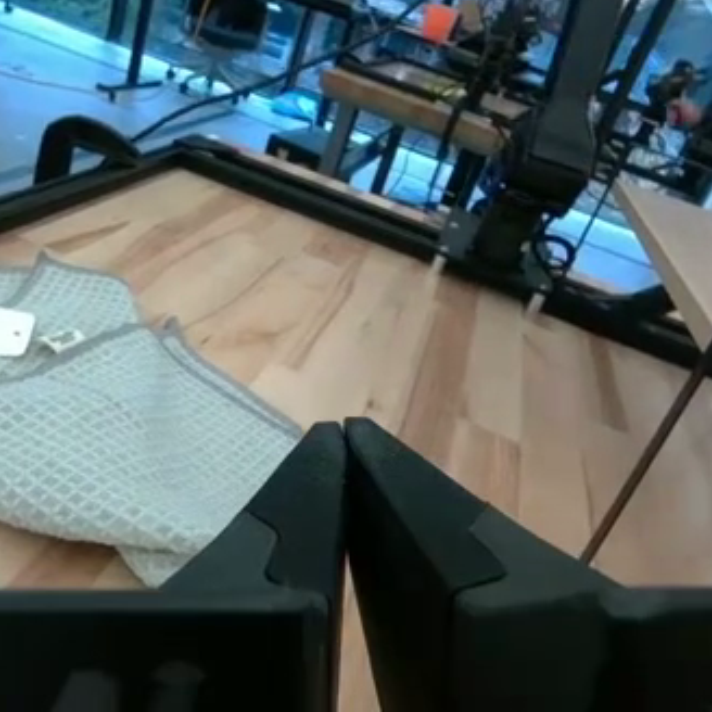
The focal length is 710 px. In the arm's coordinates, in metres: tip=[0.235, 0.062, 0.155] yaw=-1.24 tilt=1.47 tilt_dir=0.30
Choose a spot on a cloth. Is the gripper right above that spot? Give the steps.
Cloth: at (105, 443)
Where the gripper would land: below the image
Gap right in the image ≈ -0.048 m
Gap up in the image ≈ 0.172 m
Image right, in the arm's axes = (cos(yaw), sin(yaw)) = (cos(-1.24), sin(-1.24)) = (0.325, -0.946)
Image up, in the arm's axes = (-sin(yaw), cos(yaw)) = (0.946, 0.325)
Move = gap right × image right + gap up × image up = -0.048 × (0.325, -0.946) + 0.172 × (0.946, 0.325) = (0.147, 0.101) m
Goal = tip + move = (0.235, 0.062) + (0.147, 0.101) = (0.382, 0.163) m
Distance to move = √(0.147² + 0.101²) = 0.178 m
Lined up (within 0.02 m)? 0.178 ≥ 0.02, so no
